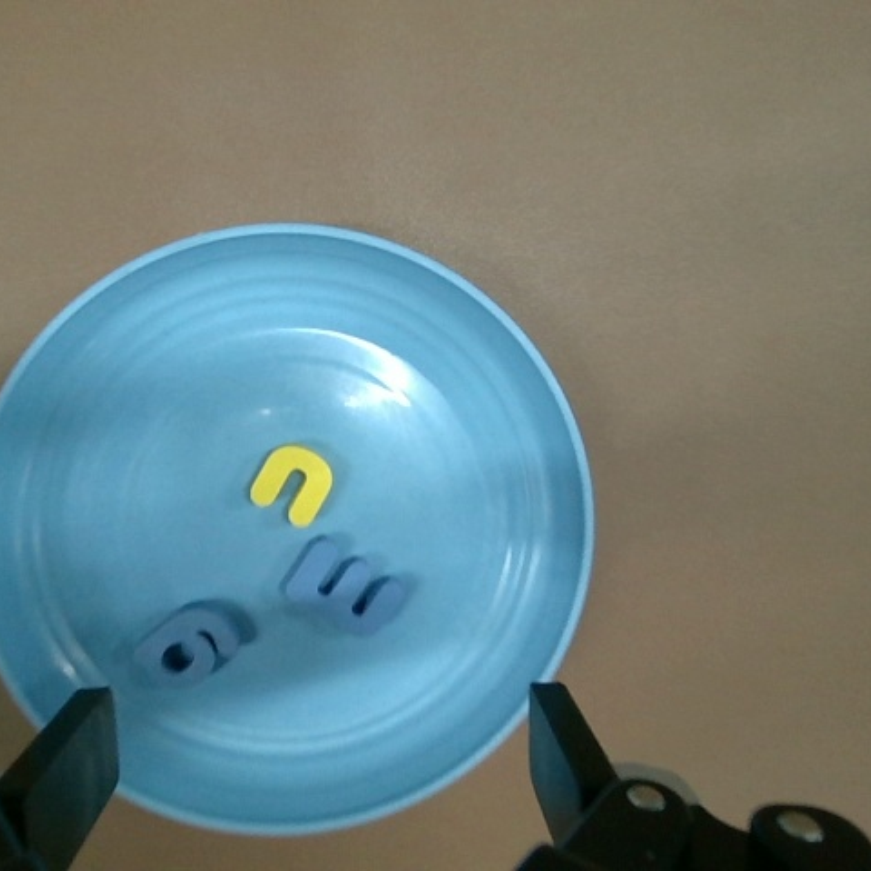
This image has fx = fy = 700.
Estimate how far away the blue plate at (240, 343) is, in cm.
22.3
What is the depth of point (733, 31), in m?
0.244
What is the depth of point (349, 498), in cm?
24.3
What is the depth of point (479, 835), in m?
0.268
